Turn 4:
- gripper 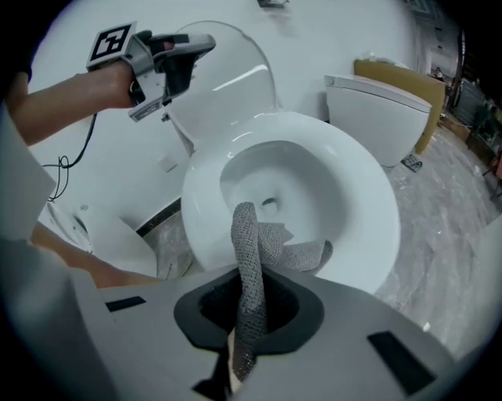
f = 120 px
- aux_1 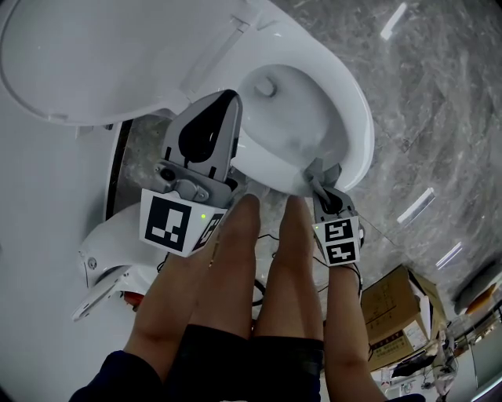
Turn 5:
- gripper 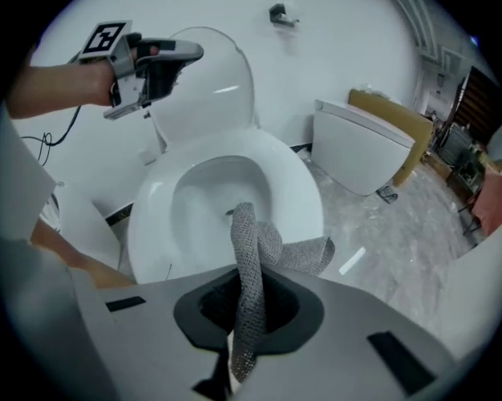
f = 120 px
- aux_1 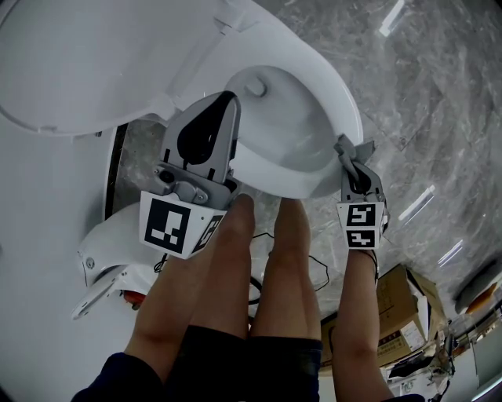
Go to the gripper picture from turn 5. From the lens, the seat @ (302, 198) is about 17 centimetres away.
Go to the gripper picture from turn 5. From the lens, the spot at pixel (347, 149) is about 61 centimetres away.
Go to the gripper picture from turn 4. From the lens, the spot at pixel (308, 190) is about 32 centimetres away.
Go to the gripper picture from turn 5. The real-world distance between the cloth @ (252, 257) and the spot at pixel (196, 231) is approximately 33 centimetres.
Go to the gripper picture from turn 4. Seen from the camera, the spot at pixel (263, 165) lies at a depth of 43 centimetres.
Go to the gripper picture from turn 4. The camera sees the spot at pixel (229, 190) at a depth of 41 centimetres.
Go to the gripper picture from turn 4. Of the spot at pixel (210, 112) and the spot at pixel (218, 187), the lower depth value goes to the spot at pixel (218, 187).
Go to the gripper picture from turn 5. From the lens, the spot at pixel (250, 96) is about 35 centimetres away.
